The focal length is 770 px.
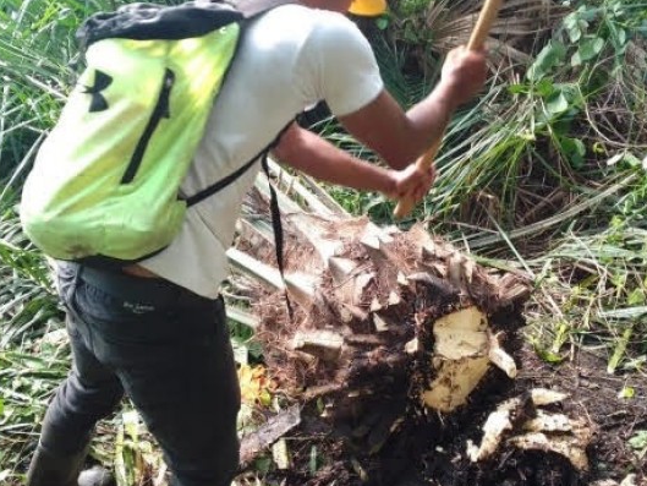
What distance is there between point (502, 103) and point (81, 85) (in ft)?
8.62

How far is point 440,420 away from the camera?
7.93 ft

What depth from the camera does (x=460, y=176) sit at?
11.8ft

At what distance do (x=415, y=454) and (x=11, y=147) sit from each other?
2.84 metres

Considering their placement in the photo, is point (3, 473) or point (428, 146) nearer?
point (428, 146)

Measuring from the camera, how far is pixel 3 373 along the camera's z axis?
2940mm

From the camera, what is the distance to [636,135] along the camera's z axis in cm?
355

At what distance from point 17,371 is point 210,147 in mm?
1680

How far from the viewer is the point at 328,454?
102 inches

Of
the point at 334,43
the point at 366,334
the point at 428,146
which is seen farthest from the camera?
the point at 366,334

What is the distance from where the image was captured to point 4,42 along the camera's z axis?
14.3 ft

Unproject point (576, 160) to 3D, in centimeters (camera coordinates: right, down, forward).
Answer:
(115, -37, 352)

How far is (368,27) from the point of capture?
4.45 metres

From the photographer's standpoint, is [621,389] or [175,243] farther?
[621,389]

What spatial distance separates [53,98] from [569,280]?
2.81 meters

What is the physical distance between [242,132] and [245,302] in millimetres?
1631

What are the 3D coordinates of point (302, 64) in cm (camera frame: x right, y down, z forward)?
(-4, -38, 165)

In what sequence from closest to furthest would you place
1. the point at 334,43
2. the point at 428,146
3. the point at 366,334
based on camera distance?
the point at 334,43
the point at 428,146
the point at 366,334

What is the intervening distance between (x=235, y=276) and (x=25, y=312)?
0.93 m

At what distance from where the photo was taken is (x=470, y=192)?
3.59 meters

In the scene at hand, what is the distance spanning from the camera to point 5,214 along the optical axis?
12.2 feet

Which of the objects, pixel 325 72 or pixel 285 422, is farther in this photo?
pixel 285 422

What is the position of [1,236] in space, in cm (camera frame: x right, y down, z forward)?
(-151, -3, 363)
